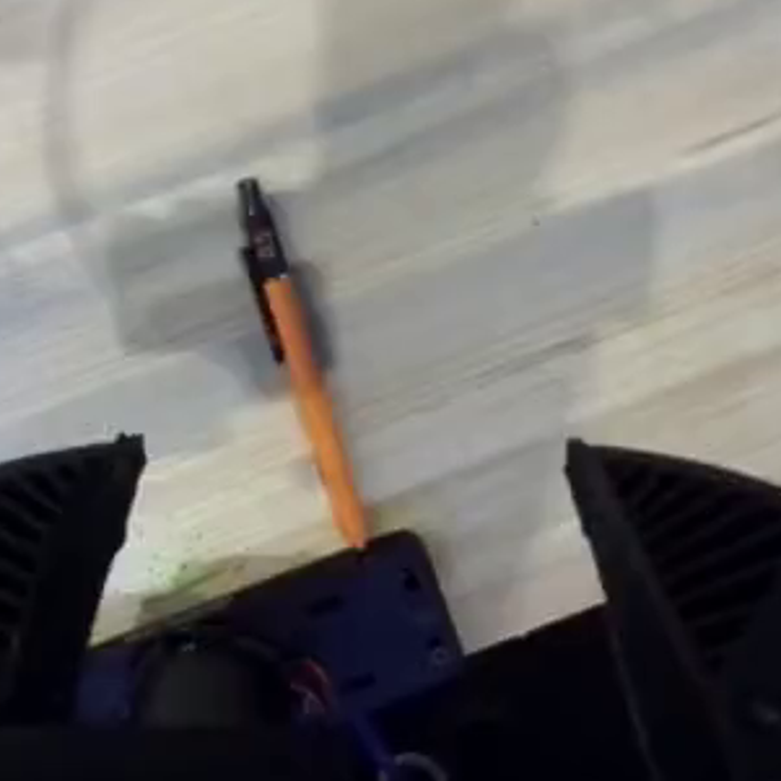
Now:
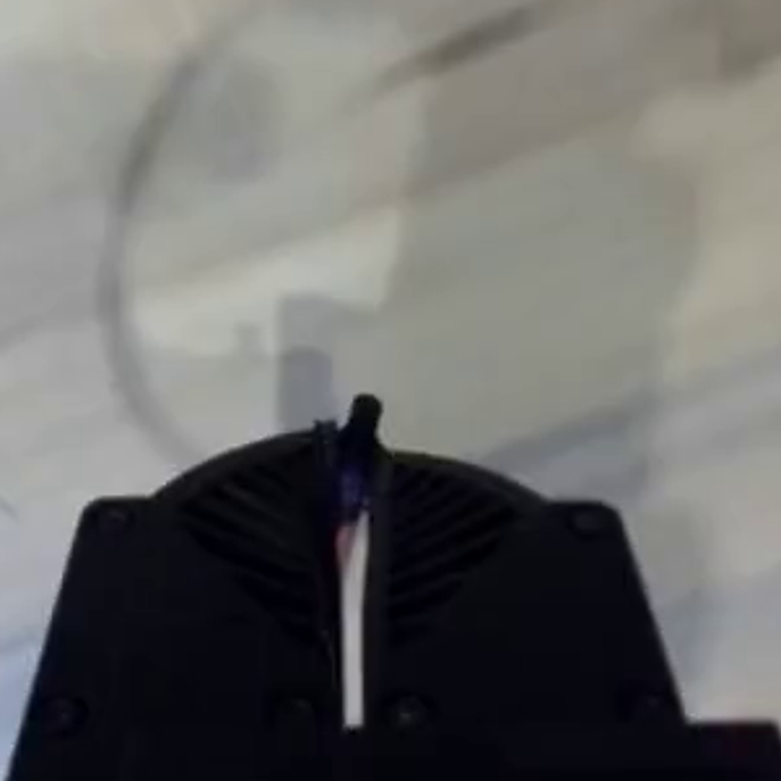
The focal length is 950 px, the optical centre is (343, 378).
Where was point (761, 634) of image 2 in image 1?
[589, 266]
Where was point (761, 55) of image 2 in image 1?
out of view
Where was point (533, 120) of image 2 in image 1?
out of view
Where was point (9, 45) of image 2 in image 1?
out of view
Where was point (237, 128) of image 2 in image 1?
out of view
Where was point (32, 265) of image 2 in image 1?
out of view
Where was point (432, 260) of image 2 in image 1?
out of view
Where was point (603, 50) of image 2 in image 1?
out of view
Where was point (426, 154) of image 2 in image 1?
out of view
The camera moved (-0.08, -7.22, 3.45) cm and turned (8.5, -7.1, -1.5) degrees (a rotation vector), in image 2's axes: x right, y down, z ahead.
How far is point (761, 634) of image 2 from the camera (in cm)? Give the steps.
Match in image 1: (589, 266)
Lens distortion: small
Without the rotation = (589, 266) rotated by (-8.5, 7.1, 1.5) degrees = (719, 414)
Shift in y = 414 - 634 = -220 px
Pixels from centre = 414 - 378 = 36 px
Depth = (focal length × move down - pixels from centre × move ahead) / shift = (950 × (-7.22) - 36 × 3.45) / (-220) = (-6859 - 124.2) / (-220) = -6983.2 / (-220) = 31.7 cm
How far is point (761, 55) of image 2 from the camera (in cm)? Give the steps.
Match in image 1: out of view, so can't triangulate
Estimated depth ≈ 27.7 cm
